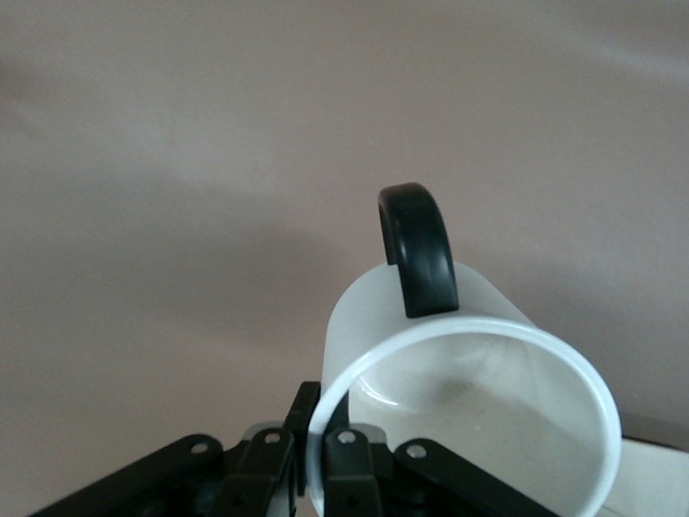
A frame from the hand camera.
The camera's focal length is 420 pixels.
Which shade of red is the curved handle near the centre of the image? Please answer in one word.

Black

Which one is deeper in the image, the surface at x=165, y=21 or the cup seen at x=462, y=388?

the surface at x=165, y=21

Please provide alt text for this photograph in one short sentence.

A robotic gripper is positioned at the rim of a mug in front of a plain surface.

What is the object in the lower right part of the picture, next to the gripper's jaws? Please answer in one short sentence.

It is a mug.

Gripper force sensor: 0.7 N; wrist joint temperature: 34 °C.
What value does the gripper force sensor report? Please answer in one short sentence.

The gripper force sensor reports 0.7 N.

